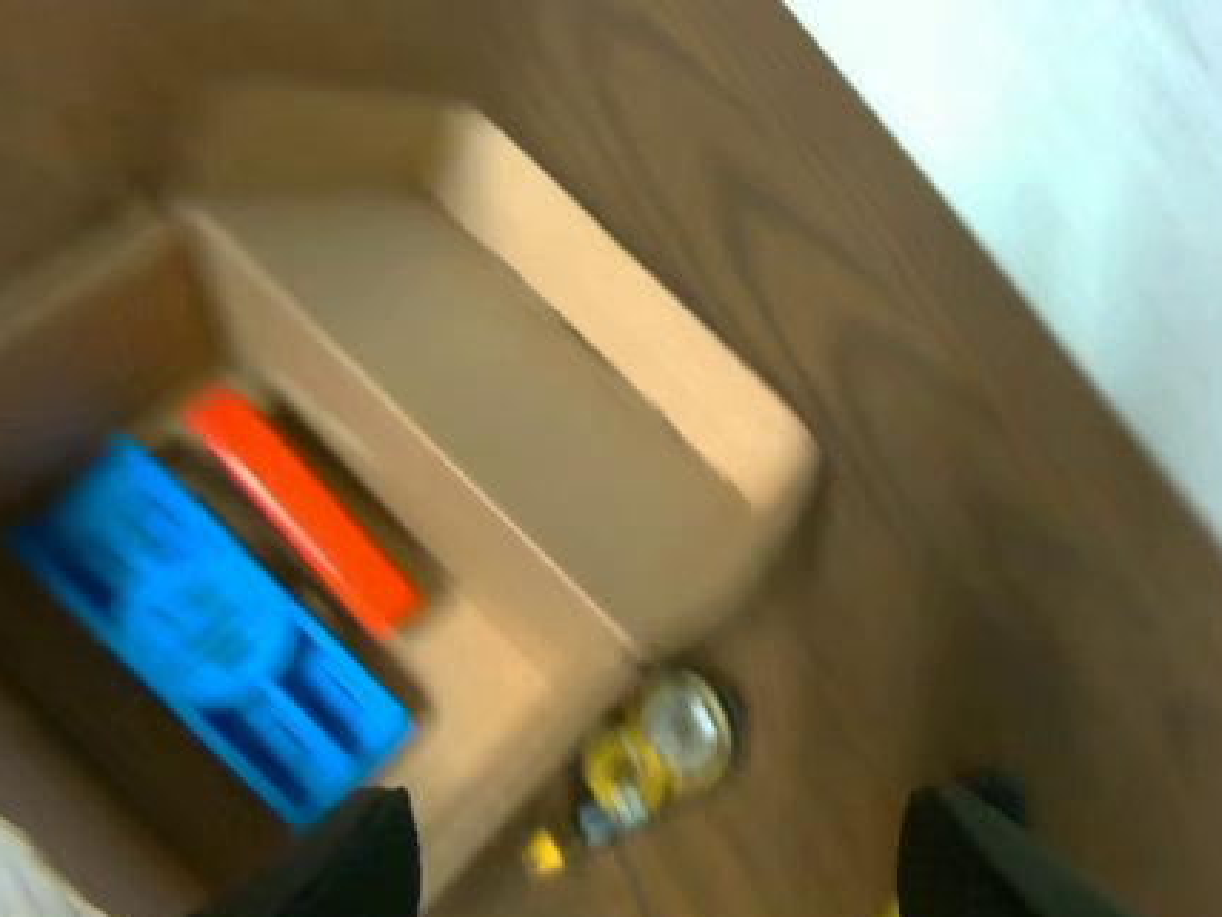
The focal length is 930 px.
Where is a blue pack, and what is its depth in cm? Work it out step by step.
Pixel: (129, 552)
Edges: (154, 690), (269, 575)
Size in the image = √((269 − 154)² + (690 − 575)²) = 163 px
Actual size ≈ 5.1 cm
Depth = focal length × actual size ÷ size in the image = 930 × 5.1 ÷ 163 = 29.1 cm
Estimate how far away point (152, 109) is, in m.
0.381
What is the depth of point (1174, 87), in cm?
37.1
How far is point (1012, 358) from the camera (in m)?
0.468
